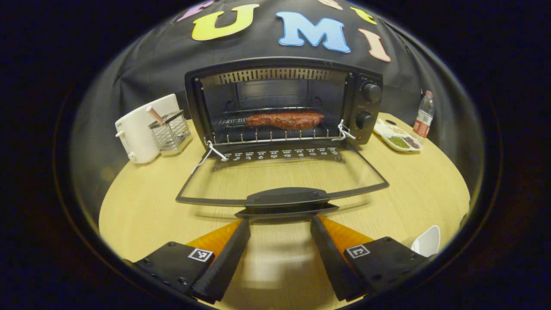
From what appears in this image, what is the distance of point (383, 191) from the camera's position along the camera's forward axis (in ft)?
0.576

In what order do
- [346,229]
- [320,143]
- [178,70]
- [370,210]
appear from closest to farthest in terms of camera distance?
[346,229] < [370,210] < [320,143] < [178,70]

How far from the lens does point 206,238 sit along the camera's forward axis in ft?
0.291

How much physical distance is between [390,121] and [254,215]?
0.668 m

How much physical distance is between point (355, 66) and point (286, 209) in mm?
271

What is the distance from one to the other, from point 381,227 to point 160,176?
0.435 m

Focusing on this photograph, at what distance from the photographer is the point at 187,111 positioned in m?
0.530

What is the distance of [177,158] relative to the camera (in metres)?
0.297

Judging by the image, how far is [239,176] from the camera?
0.760 feet

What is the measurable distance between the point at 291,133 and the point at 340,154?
11.3cm

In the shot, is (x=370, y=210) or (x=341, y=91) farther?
(x=341, y=91)

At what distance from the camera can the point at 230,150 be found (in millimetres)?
265

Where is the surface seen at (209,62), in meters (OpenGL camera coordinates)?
(-0.283, 0.462, -0.405)

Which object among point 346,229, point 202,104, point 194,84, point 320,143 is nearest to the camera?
point 346,229

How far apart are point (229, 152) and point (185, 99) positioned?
0.498 metres

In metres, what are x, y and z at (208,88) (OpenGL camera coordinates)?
(-0.128, 0.149, -0.212)

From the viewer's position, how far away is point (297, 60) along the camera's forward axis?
15.6cm

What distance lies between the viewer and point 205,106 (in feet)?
0.713

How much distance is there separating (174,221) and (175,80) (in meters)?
0.664

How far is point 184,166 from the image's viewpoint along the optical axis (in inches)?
10.51

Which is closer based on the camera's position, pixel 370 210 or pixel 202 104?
pixel 370 210

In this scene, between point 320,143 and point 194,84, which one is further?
point 320,143

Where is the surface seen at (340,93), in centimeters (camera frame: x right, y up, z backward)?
(12.5, 13.8, -21.7)
